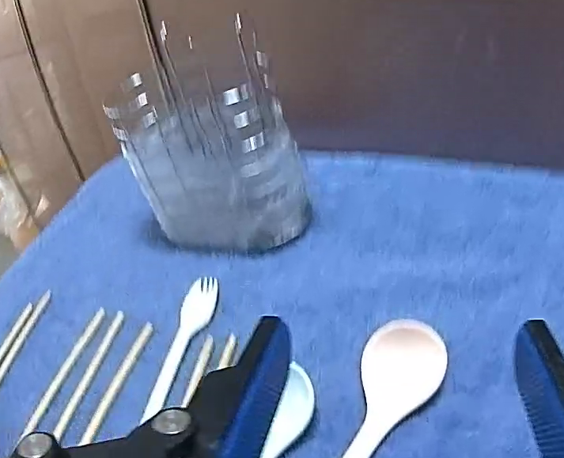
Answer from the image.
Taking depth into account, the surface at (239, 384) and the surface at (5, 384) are 35.6 cm apart.
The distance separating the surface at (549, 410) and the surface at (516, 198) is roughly 32.1 cm.
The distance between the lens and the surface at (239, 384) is 9.5 cm.
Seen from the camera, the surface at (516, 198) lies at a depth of 36.4 cm.
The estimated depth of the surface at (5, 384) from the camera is 34.8 cm.
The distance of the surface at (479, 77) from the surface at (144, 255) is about 33.0 cm.
